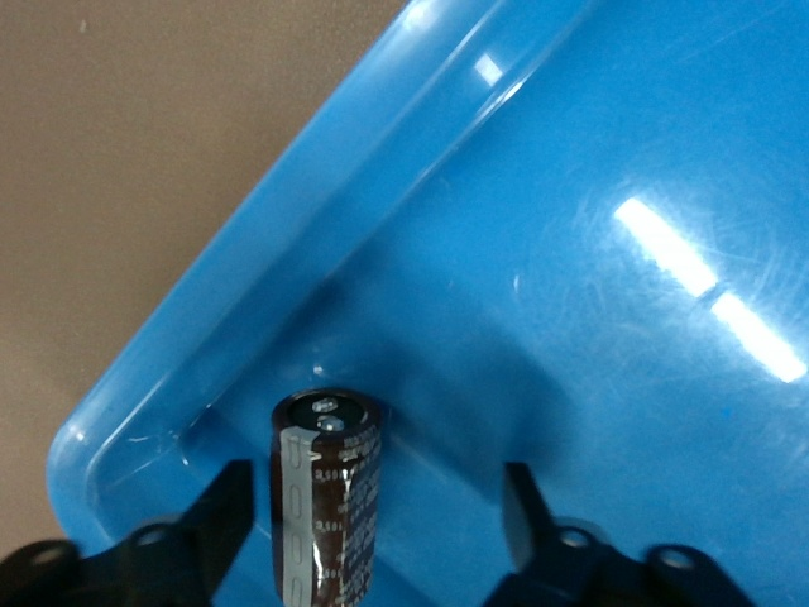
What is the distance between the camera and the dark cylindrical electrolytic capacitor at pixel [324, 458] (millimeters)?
approx. 125 millimetres
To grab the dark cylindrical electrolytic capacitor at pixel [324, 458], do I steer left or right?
left
